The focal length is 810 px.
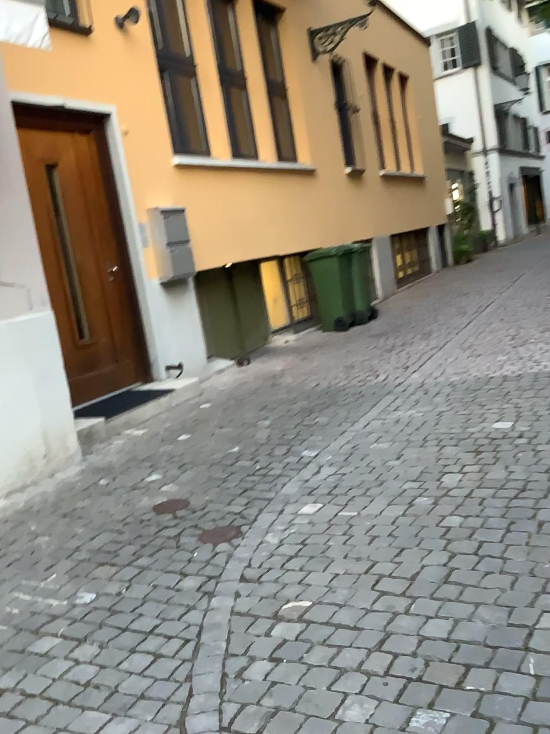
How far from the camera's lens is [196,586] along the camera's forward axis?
3219mm

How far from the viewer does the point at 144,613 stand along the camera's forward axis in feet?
10.1

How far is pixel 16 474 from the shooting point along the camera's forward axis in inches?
189

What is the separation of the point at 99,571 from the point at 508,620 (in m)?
1.75

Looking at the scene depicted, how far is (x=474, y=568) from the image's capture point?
292 centimetres

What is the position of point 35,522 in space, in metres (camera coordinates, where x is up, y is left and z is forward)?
(-0.79, 1.21, 4.17)

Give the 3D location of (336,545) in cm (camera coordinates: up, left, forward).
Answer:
(-74, -25, 337)

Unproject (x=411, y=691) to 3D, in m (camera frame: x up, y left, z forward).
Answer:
(-0.91, -0.38, 2.30)

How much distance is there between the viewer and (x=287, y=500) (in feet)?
13.2

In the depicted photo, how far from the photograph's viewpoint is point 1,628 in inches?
122

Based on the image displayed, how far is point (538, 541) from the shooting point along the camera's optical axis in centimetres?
303

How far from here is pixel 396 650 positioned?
2.51 meters

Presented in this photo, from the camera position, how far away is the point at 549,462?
3834 millimetres
